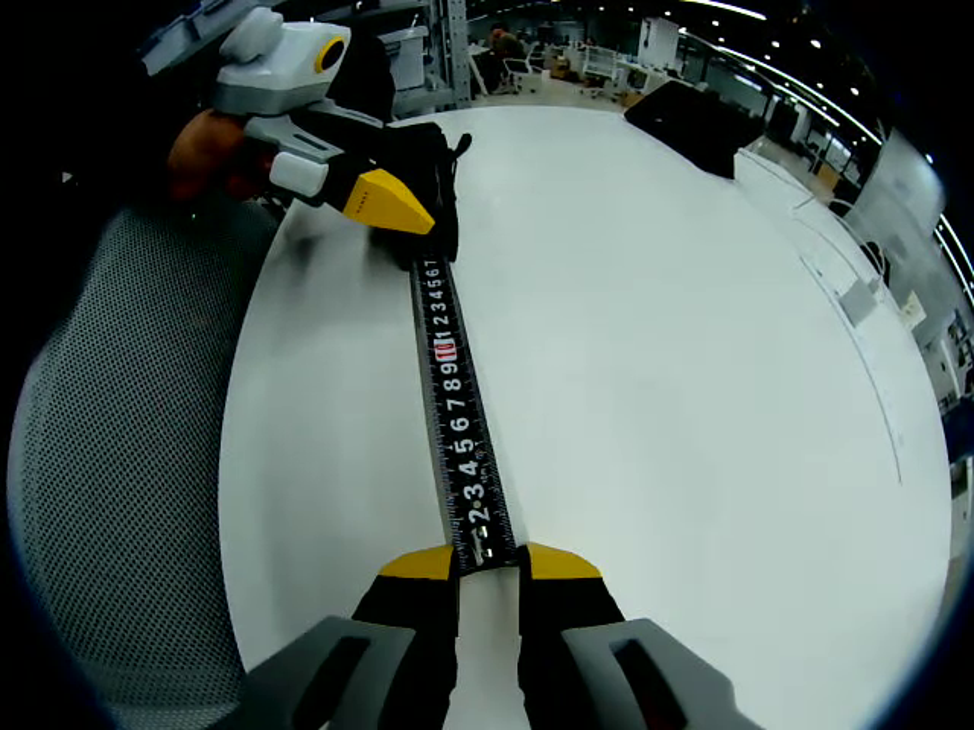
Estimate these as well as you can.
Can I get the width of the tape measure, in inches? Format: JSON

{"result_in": 0.9}

